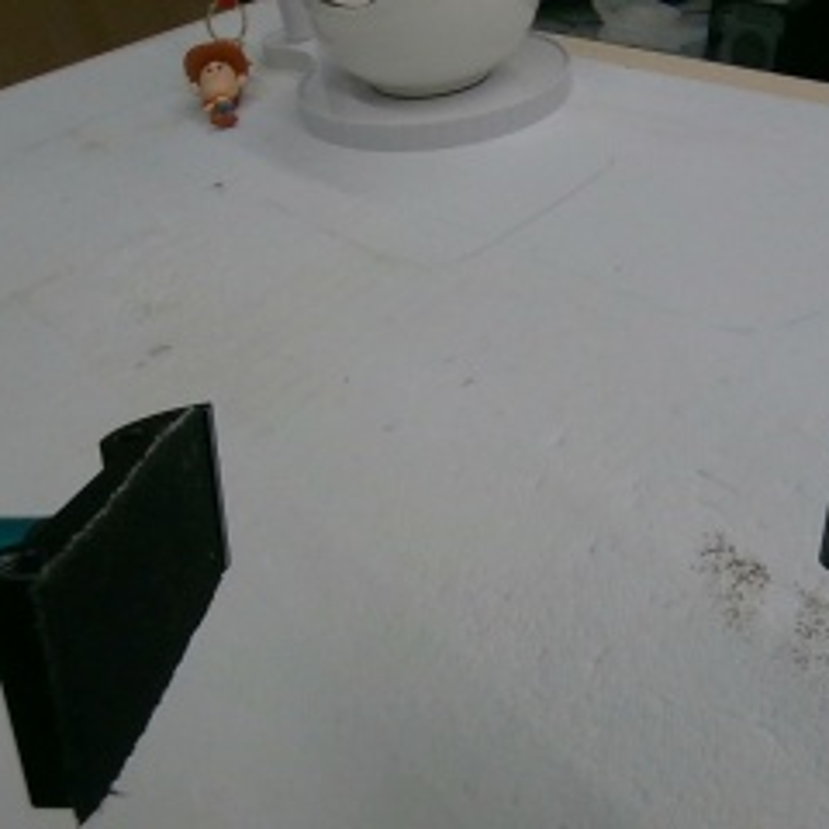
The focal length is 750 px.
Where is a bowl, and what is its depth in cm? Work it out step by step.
Position in the image: (423, 46)
Endpoints: (326, 48), (516, 48)
Size in pixels = 516 − 326 = 190 px
Real size ≈ 10.4 cm
Depth = focal length × real size / size in pixels = 750 × 10.4 / 190 = 41.1 cm
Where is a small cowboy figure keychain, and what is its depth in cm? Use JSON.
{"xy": [219, 63], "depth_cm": 47.8}
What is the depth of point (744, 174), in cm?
34.7
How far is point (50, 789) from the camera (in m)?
0.066
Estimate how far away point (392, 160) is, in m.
0.400
